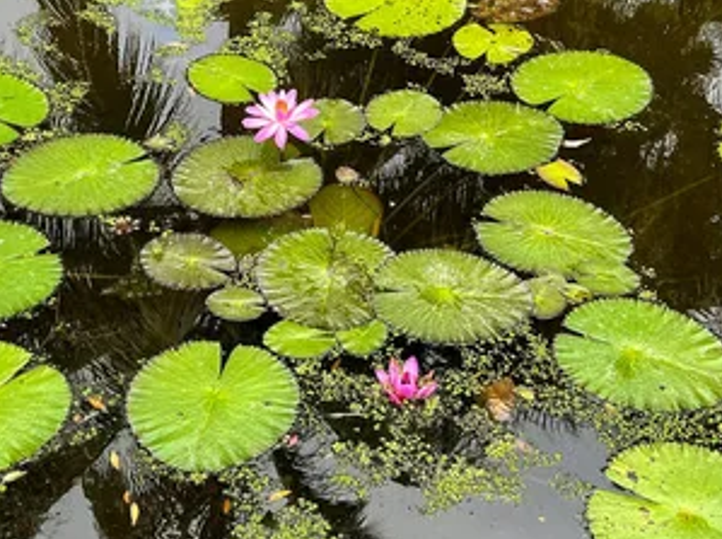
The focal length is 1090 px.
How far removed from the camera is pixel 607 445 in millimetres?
1870

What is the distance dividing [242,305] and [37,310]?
383 mm

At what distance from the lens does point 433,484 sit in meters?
1.80

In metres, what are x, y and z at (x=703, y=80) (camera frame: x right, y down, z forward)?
(0.86, -0.48, 2.78)

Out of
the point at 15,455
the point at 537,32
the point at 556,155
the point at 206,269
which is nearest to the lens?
the point at 15,455

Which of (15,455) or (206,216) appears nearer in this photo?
(15,455)

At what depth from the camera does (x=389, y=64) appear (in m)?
2.75

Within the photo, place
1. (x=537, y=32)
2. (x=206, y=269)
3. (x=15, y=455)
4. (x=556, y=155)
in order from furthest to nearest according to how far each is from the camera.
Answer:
(x=537, y=32) → (x=556, y=155) → (x=206, y=269) → (x=15, y=455)

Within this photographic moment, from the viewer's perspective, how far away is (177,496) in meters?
1.73

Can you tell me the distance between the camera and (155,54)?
108 inches

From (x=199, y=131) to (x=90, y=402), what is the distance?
845 millimetres

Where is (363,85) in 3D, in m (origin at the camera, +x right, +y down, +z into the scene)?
(0.01, -0.45, 2.65)

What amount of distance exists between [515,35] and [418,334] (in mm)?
1153

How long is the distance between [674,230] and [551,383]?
1.82ft

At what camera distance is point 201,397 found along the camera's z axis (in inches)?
71.7

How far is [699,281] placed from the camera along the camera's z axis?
2.20 m

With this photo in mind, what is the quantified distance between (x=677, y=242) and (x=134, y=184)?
113cm

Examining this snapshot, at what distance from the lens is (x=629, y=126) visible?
258 cm

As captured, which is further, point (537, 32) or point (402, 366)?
point (537, 32)

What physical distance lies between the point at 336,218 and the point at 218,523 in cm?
75

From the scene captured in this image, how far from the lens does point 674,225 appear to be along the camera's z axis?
91.6 inches

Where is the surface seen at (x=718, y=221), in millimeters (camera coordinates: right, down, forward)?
(750, -103, 2343)
